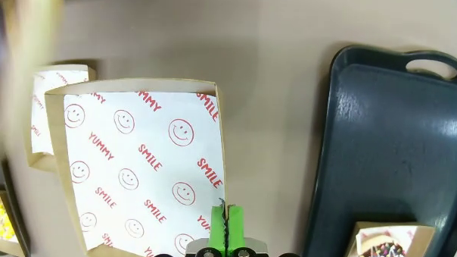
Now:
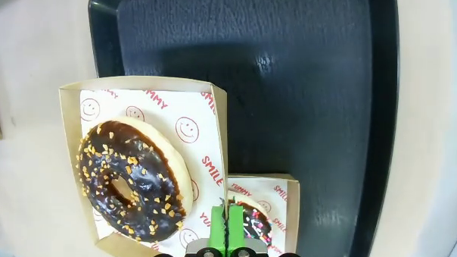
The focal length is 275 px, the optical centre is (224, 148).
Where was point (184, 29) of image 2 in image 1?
[390, 110]
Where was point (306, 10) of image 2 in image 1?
[456, 115]
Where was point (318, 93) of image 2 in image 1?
[447, 169]
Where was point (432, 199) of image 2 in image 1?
out of view
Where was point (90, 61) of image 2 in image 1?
[294, 111]
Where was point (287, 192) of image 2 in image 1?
[414, 234]
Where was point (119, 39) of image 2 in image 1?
[336, 101]
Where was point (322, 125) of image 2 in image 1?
[443, 189]
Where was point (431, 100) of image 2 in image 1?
out of view
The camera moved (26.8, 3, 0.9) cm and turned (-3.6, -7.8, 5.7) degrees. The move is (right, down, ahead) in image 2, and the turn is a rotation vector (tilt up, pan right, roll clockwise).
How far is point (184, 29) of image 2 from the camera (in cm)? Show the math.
Match in image 1: (390, 110)
Lens distortion: too large to triangulate
Estimated depth ~ 24.4 cm
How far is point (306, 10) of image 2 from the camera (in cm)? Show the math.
Match in image 1: (456, 115)
Lens distortion: too large to triangulate
Estimated depth ~ 21.7 cm
